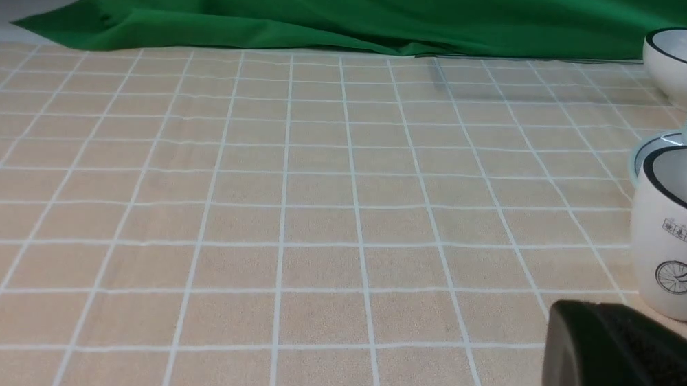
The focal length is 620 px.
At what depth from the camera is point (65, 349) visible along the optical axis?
0.298 metres

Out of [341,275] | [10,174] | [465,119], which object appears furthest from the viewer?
[465,119]

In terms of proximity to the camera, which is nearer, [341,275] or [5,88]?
[341,275]

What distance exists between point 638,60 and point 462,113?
0.255 m

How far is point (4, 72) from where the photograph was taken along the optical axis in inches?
21.51

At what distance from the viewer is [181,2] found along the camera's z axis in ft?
2.017

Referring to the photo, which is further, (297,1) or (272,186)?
(297,1)

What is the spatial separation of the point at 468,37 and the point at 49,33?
0.416 metres

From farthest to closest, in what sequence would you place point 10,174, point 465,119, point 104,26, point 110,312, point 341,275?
point 104,26 > point 465,119 > point 10,174 > point 341,275 > point 110,312

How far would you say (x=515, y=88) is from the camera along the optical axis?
0.574 metres

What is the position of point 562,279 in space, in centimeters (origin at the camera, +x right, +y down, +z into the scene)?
(12.6, 5.0, 35.5)

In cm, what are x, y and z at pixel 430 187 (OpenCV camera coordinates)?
(6.0, -0.4, 42.8)

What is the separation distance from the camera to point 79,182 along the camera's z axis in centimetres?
41.3

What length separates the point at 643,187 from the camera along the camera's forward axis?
309mm

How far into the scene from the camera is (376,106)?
0.530m

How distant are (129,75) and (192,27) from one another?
3.37 inches

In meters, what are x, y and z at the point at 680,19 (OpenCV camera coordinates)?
(0.353, -0.182, 0.641)

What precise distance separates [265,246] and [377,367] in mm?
107

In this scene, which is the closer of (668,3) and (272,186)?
(272,186)

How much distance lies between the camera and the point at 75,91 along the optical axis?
524 millimetres

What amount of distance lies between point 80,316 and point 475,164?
0.926 ft

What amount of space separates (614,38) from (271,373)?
0.529m

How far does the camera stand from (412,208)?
40.7 centimetres
